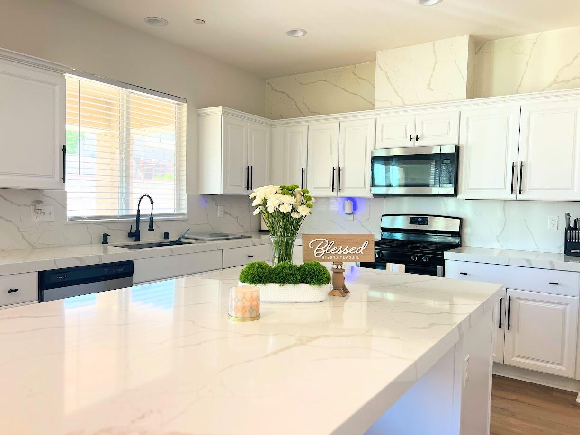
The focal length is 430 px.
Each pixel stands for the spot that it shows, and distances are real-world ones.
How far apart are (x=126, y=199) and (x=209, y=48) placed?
165 cm

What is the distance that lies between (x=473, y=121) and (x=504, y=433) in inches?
92.8

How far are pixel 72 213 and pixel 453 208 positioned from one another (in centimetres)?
326

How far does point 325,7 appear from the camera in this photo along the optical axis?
3.25 meters

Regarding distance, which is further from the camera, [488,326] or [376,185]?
[376,185]

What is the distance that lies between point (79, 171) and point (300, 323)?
2.70 m

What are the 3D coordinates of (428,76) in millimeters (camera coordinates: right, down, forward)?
(1260, -1286, 3961)

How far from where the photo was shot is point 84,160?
11.1 ft

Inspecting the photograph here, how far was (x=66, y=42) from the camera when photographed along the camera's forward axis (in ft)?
10.5

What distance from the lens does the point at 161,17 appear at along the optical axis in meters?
3.45

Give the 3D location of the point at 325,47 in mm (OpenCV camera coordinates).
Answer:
(332, -1611, 4117)

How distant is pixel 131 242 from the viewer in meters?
3.67

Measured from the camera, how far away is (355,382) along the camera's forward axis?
93 centimetres

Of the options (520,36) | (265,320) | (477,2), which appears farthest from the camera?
(520,36)

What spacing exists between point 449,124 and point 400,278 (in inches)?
84.1

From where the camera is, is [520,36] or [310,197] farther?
[520,36]

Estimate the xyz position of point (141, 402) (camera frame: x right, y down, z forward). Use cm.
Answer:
(-28, 35, 82)

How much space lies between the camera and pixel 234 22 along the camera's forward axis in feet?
11.7

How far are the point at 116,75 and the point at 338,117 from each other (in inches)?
81.5

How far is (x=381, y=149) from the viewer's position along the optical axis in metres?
4.03

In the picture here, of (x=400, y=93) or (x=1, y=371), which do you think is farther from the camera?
(x=400, y=93)

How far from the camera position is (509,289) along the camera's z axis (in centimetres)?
327

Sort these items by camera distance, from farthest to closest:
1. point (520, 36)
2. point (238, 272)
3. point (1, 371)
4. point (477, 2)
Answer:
1. point (520, 36)
2. point (477, 2)
3. point (238, 272)
4. point (1, 371)
